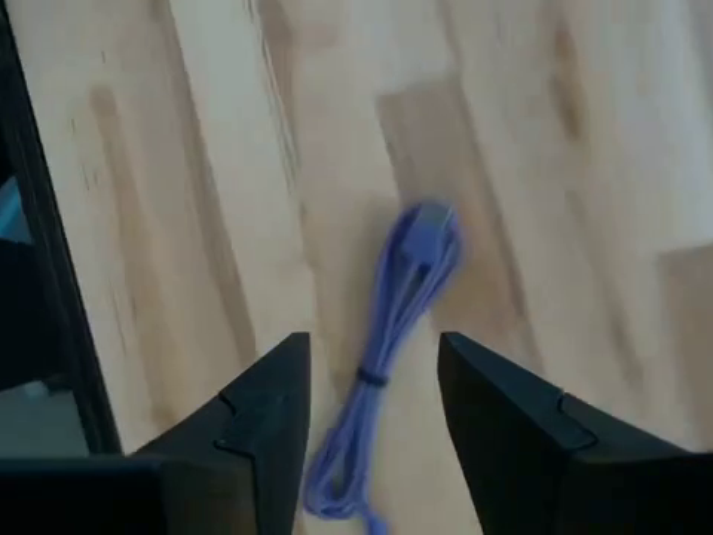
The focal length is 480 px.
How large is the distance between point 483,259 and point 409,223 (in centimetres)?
3.9

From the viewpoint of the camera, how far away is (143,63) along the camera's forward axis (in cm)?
24.8

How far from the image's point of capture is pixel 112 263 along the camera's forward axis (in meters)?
0.263

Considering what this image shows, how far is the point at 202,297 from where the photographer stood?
256 millimetres

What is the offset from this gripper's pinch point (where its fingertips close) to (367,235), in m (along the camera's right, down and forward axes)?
(-0.001, -0.034, 0.127)

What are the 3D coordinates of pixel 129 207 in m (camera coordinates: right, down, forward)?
(-0.124, -0.033, 0.258)

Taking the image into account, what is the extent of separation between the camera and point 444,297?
0.766 ft

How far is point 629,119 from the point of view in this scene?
212mm

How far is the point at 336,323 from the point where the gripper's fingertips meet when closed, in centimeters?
13.6

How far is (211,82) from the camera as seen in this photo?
0.796 ft

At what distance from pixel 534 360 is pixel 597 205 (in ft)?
0.249

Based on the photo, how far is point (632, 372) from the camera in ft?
0.729

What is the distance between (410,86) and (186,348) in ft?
0.587

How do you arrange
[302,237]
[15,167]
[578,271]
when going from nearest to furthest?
[578,271], [302,237], [15,167]

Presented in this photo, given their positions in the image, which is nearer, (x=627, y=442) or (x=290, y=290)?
(x=627, y=442)

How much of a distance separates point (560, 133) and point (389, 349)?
0.413 feet

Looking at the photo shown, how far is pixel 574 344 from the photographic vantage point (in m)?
0.225

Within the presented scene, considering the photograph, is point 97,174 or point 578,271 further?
point 97,174

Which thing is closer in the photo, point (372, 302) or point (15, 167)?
point (372, 302)

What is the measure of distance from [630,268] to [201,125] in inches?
8.56

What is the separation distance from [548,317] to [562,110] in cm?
9.3

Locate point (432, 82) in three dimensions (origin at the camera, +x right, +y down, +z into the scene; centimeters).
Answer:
(3.5, -8.6, 22.4)

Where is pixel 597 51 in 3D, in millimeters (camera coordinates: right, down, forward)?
(104, -94, 211)

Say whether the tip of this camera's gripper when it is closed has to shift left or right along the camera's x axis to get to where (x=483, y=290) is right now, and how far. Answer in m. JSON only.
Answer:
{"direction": "right", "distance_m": 0.054}

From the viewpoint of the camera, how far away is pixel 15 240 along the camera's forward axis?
0.343 meters

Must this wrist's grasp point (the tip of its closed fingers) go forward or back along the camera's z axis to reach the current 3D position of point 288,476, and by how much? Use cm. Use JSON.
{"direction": "back", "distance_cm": 3.0}

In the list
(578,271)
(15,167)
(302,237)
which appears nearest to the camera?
(578,271)
